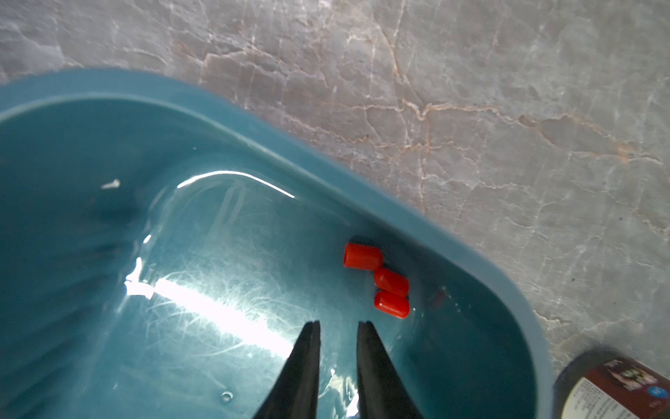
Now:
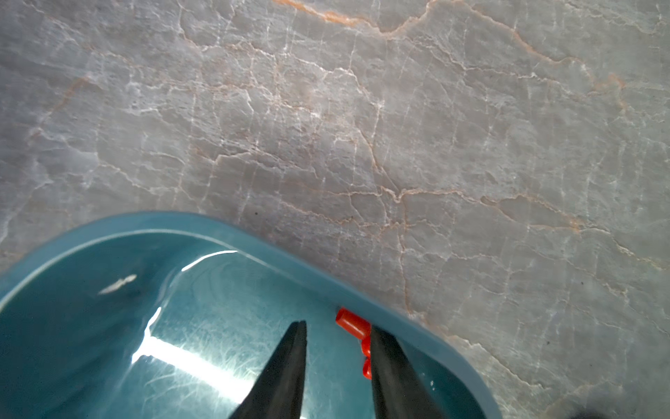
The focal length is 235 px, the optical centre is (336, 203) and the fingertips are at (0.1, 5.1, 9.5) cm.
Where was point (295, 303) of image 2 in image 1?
[301, 233]
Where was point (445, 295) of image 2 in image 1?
[467, 227]
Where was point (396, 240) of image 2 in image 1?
[417, 164]
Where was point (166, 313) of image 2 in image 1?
[161, 239]
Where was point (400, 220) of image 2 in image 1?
[423, 141]
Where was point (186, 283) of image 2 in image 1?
[181, 205]
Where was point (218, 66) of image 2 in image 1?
out of view
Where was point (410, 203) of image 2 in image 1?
[436, 120]
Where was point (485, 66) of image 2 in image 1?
out of view
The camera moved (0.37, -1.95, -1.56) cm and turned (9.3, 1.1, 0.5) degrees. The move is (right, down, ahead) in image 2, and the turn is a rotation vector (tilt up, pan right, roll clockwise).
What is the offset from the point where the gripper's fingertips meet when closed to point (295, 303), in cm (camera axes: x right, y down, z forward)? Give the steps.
Same point in image 1: (301, 233)
Lens distortion: small, but non-square pixels can throw off triangulation
Estimated depth ≈ 12.9 cm
Right of the camera ≈ -2.3 cm
Down from the camera ≈ 5.1 cm
Offset = (right, down, depth) - fingertips = (-2.3, 5.1, 12.9) - (0.1, 5.1, 9.5) = (-2.4, 0.0, 3.4) cm
Between the fingers? no
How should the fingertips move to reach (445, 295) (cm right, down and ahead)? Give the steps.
Same point in image 1: (467, 227)
Lens distortion: small, but non-square pixels can throw off triangulation
Estimated depth ≈ 14.2 cm
Right of the camera ≈ 6.6 cm
Down from the camera ≈ 5.2 cm
Offset = (right, down, depth) - fingertips = (6.6, 5.2, 14.2) - (0.1, 5.1, 9.5) = (6.5, 0.1, 4.7) cm
Between the fingers? no
